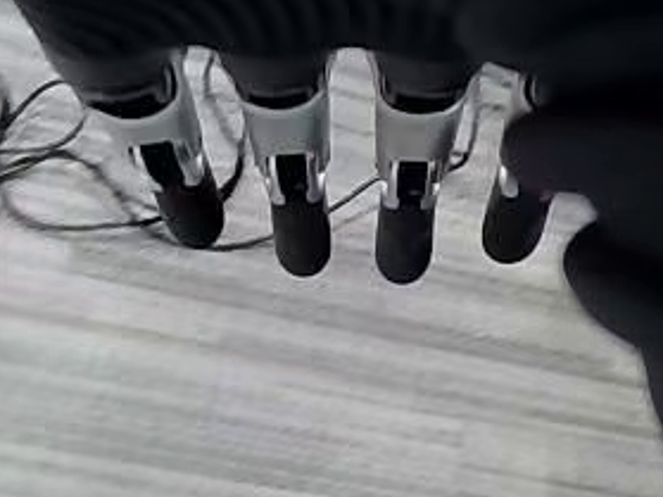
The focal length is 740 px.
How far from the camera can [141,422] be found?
633 millimetres

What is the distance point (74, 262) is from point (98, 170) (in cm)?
11.7

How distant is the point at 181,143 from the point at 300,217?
4.3 centimetres

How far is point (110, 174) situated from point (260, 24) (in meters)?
0.74

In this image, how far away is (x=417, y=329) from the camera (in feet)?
2.37

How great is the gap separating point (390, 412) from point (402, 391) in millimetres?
26

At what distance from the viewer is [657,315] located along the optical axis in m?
0.07

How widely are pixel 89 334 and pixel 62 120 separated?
27.7 centimetres

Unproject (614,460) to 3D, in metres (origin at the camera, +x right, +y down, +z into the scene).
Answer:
(0.264, 0.197, 0.661)

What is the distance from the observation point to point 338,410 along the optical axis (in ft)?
2.18

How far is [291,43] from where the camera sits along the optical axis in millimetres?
89

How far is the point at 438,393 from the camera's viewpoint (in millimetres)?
683

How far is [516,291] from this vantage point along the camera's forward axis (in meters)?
0.77

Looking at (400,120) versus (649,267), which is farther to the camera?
(400,120)

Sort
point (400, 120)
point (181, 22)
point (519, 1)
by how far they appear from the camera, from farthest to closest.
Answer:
point (400, 120), point (181, 22), point (519, 1)

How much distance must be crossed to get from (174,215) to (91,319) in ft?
1.79

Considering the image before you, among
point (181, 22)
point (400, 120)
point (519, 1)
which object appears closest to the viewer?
point (519, 1)

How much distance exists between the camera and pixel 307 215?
0.602ft

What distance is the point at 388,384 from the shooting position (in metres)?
0.68

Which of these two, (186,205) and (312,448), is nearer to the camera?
(186,205)

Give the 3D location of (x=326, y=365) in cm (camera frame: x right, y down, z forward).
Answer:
(-0.4, 11.1, 68.9)

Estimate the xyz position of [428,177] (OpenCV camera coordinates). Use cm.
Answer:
(2.2, -1.5, 16.6)

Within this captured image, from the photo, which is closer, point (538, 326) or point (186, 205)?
point (186, 205)
